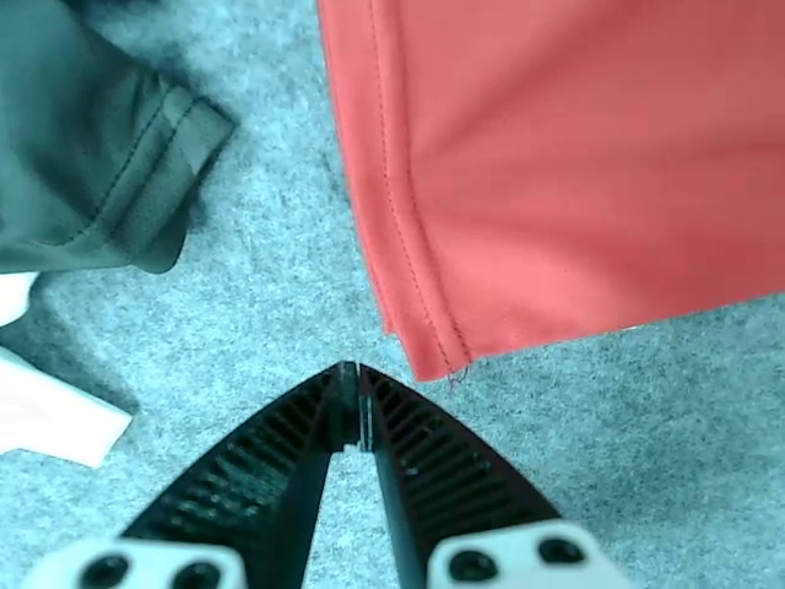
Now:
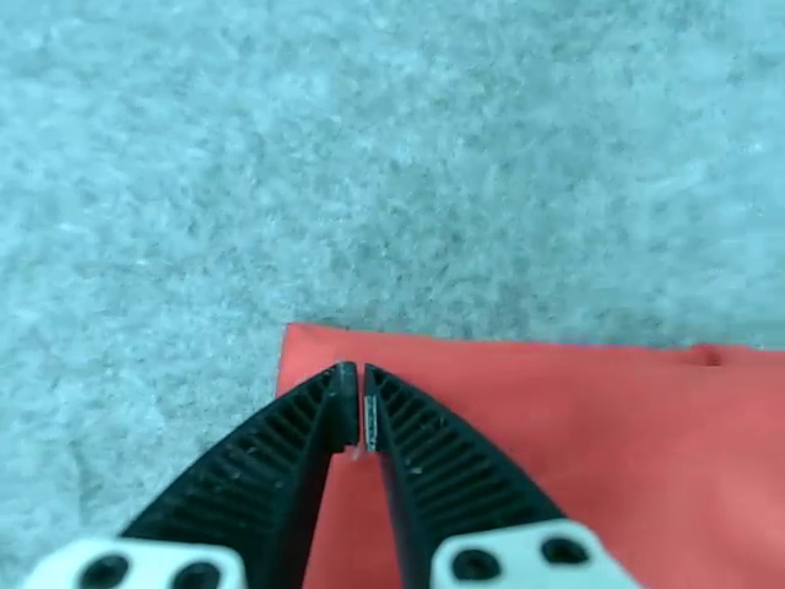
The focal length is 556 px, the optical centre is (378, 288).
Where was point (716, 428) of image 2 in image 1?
out of view
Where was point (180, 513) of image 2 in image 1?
on the gripper
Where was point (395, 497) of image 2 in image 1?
on the gripper
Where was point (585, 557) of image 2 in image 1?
on the gripper
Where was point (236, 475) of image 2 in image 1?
on the gripper
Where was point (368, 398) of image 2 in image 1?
moved
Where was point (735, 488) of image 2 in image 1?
out of view
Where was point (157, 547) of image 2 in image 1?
on the gripper
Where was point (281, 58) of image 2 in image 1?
out of view
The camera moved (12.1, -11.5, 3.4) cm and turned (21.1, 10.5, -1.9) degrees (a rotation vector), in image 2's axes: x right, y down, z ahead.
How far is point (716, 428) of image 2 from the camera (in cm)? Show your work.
In image 1: out of view, so can't triangulate
Depth by eye ~ 14.4 cm
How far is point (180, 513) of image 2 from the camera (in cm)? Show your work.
In image 1: it moves with the camera, so can't triangulate
Depth by eye ~ 8.4 cm
